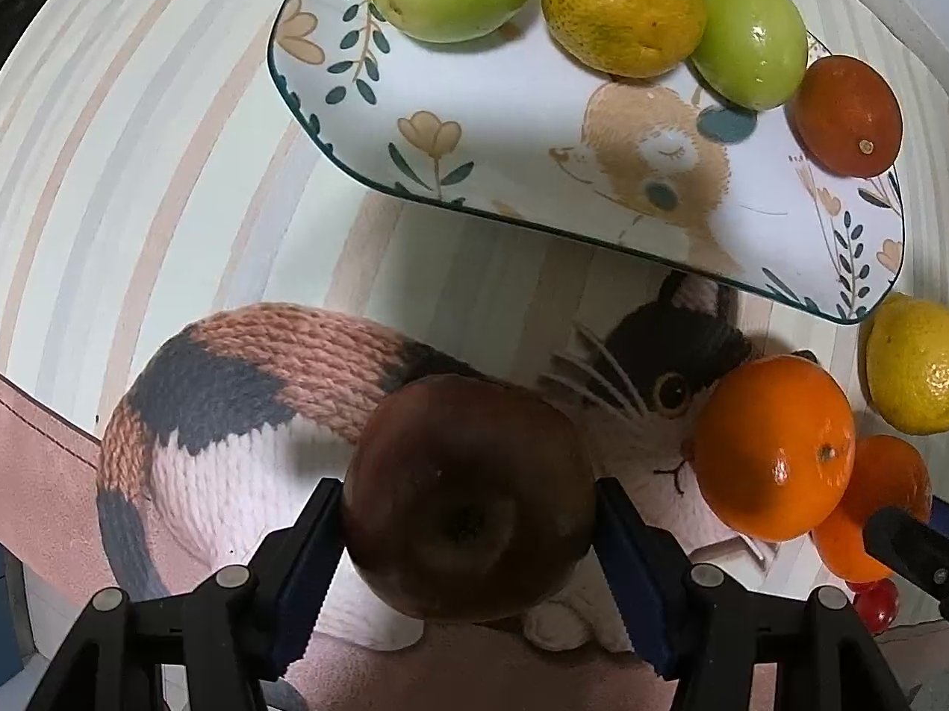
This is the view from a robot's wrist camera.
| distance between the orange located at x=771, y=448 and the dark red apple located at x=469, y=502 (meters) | 0.09 |
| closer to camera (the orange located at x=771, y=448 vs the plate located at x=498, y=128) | orange |
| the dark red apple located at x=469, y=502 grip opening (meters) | 0.05 |
